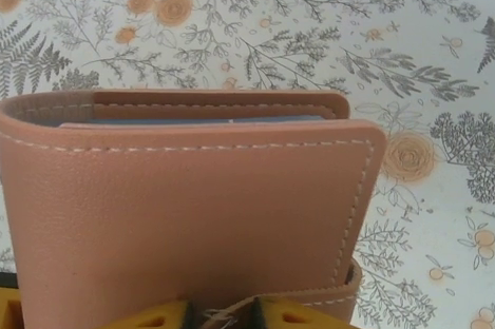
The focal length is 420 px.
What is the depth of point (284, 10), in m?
0.382
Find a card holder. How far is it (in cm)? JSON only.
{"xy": [131, 219], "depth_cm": 7.7}
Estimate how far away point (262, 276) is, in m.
0.088
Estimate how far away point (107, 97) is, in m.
0.092
